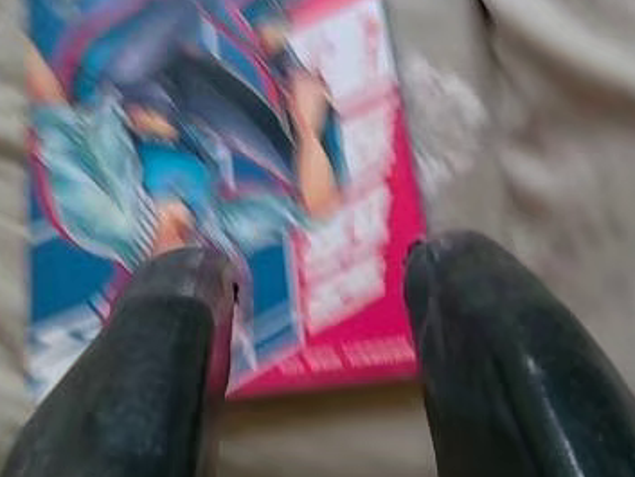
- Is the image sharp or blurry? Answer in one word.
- Blurry
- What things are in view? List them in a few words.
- Two dark gripper fingers, an illustrated book, beige fabric
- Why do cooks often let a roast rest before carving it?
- Resting helps the meat hold on to its juices when it is cut.
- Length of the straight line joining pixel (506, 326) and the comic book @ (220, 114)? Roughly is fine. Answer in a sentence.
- It comes to 23 centimetres.
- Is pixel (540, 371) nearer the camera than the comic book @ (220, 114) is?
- Yep
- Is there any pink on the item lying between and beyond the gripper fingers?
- Yes, there is pink.
